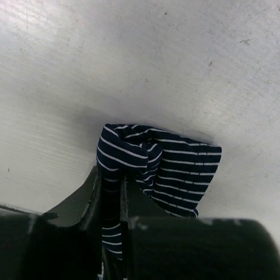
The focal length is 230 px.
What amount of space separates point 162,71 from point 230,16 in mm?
43

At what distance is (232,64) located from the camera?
0.13m

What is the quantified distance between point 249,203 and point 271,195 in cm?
1.9

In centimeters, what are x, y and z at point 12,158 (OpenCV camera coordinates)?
(-9.3, 1.3, 16.0)

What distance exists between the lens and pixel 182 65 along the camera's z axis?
0.13 metres

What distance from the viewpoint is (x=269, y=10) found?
0.12 m

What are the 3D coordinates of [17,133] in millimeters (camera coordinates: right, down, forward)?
(-82, -5, 148)

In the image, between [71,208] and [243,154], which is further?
[243,154]

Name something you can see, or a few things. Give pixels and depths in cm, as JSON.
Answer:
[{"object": "table", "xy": [43, 65], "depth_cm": 12.3}]

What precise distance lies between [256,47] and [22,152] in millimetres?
161

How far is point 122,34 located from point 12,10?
0.06 meters

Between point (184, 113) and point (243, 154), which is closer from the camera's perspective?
point (184, 113)

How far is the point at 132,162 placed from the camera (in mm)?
132

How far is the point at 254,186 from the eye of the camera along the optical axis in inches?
7.75

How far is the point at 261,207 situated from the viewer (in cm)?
21.5

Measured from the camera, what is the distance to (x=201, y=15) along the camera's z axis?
0.12 meters

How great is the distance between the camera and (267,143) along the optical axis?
16.9 centimetres
